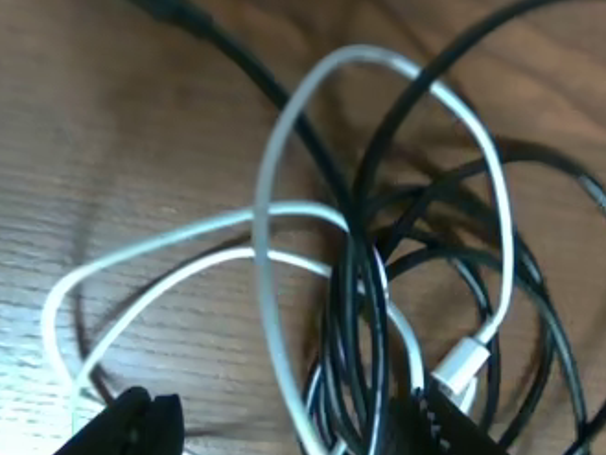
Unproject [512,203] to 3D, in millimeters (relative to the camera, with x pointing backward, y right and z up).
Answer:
(-211, 73, 8)

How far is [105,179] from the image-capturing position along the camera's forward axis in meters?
0.172

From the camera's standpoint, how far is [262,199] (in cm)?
18.4

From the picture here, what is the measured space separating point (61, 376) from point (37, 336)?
1.5 centimetres

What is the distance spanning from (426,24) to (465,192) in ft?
0.187

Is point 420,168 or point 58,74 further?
point 420,168

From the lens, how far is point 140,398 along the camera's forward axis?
88 mm

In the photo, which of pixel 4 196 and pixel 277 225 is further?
pixel 277 225

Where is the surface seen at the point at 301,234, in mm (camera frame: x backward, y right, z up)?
(-192, -1, -2)

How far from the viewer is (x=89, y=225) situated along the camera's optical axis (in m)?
0.173

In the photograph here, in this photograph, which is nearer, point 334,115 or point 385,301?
point 385,301

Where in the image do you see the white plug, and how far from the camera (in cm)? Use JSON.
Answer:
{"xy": [466, 365], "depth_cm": 21.0}

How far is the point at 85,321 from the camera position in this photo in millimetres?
178

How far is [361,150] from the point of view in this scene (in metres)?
0.193

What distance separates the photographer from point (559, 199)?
0.217 meters

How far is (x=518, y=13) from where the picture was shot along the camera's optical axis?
0.199m

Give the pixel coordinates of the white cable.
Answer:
[264,233]

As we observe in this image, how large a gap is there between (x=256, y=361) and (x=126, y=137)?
8.3 cm

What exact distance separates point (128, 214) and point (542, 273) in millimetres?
147
